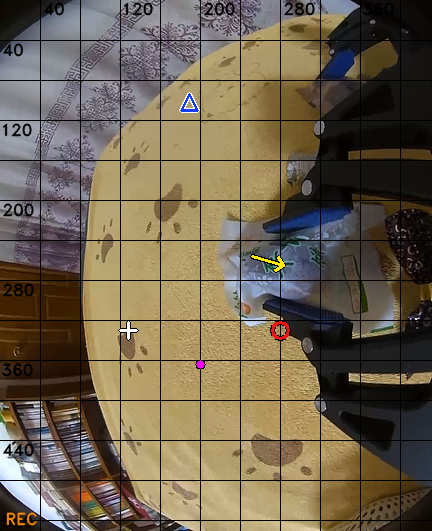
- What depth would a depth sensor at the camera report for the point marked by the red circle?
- approx. 12.3 centimeters
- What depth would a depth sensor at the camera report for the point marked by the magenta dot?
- approx. 15.4 centimeters
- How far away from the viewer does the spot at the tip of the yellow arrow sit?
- approx. 9.7 centimeters
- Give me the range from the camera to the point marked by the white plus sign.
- approx. 21.6 centimeters
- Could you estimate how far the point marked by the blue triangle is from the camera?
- approx. 21.5 centimeters
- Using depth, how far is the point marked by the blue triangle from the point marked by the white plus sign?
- approx. 31.0 centimeters
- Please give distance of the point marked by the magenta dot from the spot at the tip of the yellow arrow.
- approx. 10.9 centimeters
